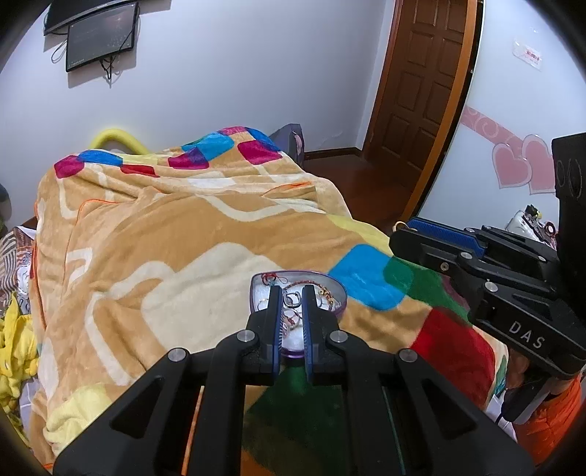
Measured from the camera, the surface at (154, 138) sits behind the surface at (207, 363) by 97.6 centimetres.
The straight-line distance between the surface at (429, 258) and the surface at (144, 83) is 137.7 centimetres.
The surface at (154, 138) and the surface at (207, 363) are 139.0 centimetres apart.
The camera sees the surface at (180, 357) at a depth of 6.3 centimetres.
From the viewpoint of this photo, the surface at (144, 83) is 79.2 centimetres away.
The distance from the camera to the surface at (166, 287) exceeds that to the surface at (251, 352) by 15.7 centimetres.
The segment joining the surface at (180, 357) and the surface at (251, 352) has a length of 2.6 centimetres.
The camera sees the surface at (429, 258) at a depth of 10.6 centimetres.
